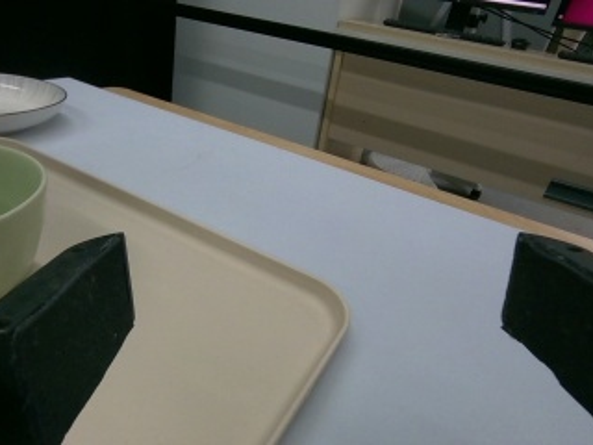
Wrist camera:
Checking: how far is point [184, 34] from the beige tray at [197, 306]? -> About 165.3 centimeters.
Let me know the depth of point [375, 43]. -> About 106.4 centimeters.
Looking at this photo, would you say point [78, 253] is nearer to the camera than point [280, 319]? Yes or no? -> Yes.
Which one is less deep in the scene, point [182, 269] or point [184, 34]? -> Point [182, 269].
